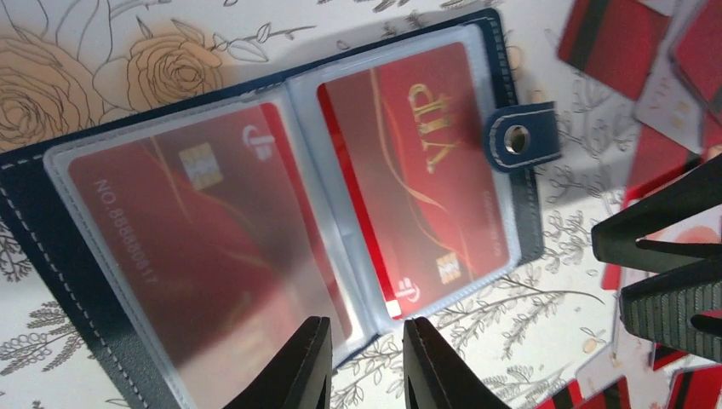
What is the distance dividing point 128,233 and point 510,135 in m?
0.115

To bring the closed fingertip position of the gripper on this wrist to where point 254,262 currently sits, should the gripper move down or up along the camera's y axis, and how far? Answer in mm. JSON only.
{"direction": "up", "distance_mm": 17}

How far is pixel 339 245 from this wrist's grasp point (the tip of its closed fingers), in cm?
3.4

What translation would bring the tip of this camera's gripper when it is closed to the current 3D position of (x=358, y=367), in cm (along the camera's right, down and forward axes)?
(-0.3, 3.2, 5.4)

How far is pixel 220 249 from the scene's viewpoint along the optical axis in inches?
3.98

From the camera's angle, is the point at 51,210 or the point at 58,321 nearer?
the point at 51,210

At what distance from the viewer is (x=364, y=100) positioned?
115mm

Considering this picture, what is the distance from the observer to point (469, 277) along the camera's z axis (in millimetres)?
141

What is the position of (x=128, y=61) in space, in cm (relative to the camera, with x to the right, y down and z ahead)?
(-6.7, -4.0, 10.4)

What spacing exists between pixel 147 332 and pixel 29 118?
66 mm

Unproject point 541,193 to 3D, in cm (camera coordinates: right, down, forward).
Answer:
(7.8, -0.4, 16.0)

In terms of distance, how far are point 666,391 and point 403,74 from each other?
252 mm

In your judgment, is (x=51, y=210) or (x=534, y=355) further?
(x=534, y=355)

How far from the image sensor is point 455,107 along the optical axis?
4.93 inches

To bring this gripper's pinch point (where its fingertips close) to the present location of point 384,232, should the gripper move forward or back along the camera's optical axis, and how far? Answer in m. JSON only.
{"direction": "forward", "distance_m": 0.030}

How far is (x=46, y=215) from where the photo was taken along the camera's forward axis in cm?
8.6

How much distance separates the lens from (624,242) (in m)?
0.138

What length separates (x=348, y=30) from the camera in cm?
12.1

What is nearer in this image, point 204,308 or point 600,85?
point 204,308

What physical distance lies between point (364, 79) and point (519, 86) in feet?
0.231

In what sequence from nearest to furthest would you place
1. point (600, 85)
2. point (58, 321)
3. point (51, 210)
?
point (51, 210), point (58, 321), point (600, 85)

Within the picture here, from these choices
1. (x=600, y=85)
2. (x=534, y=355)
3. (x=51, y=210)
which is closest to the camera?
(x=51, y=210)

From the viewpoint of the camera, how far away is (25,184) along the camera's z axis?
8.4 cm

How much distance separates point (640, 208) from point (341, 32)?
123mm

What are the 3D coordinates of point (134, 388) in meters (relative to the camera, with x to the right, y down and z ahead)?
(-0.063, 0.051, 0.100)

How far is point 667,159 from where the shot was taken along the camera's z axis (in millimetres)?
180

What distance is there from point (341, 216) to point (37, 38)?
0.312ft
